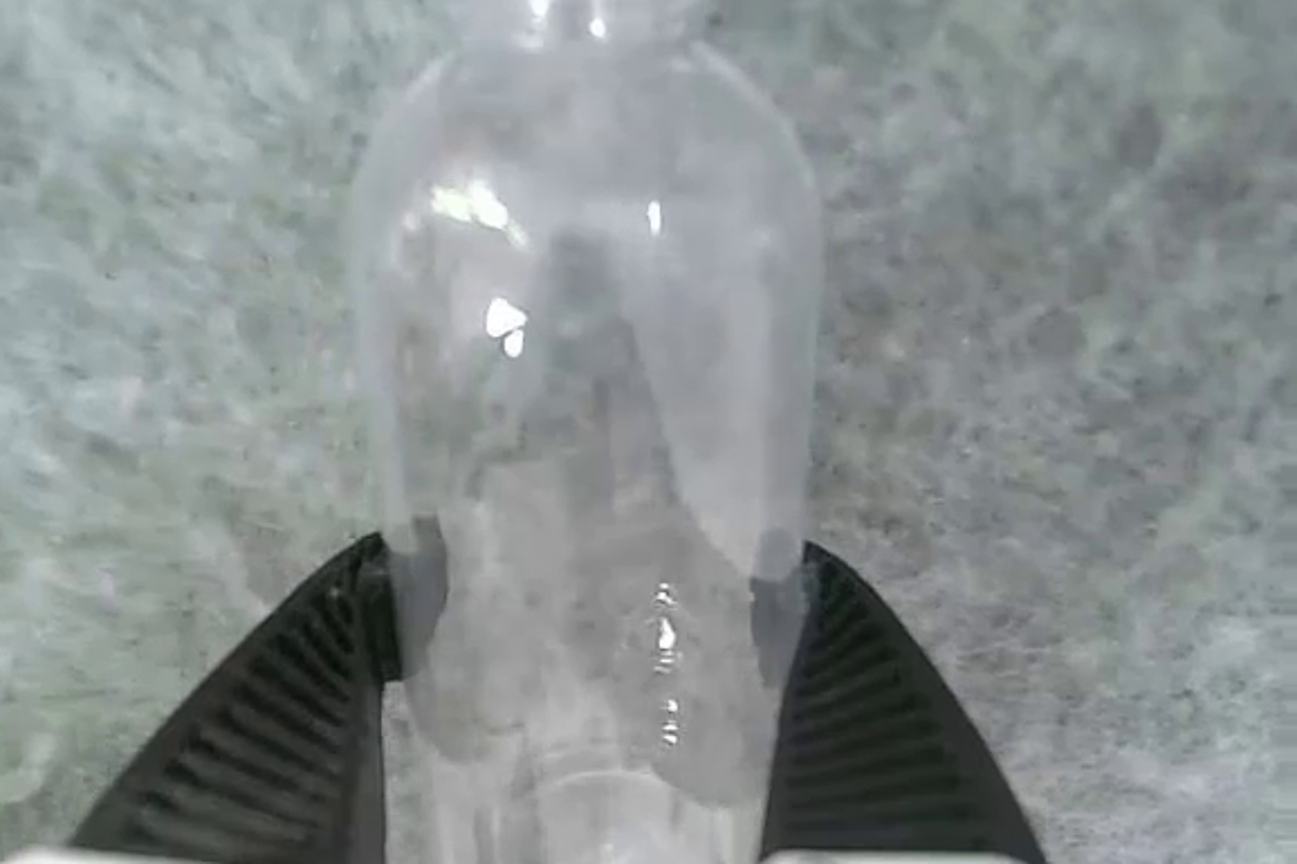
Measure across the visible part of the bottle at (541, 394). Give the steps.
Real size ≈ 5.5 cm
Endpoints: (369, 394), (811, 394)
Size in the image = 811 - 369 = 442 px
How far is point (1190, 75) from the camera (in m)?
0.111
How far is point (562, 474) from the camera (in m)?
0.125
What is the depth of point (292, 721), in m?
0.097
